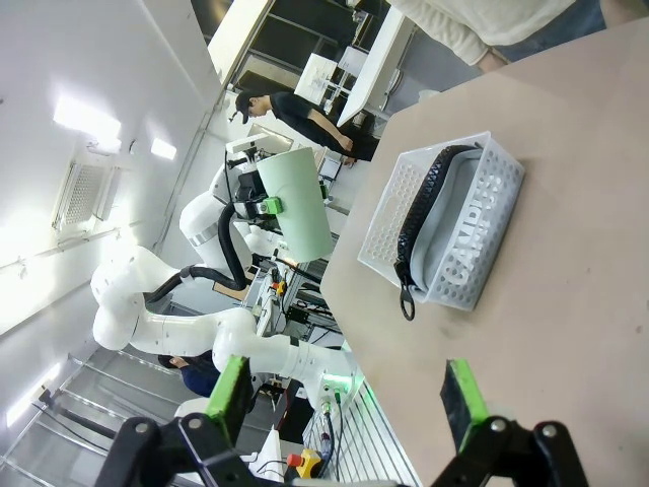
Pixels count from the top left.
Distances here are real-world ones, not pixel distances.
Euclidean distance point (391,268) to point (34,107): 246.5 centimeters
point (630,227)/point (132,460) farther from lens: point (630,227)
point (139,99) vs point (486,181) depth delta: 273.1 centimeters
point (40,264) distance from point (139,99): 184.1 centimeters
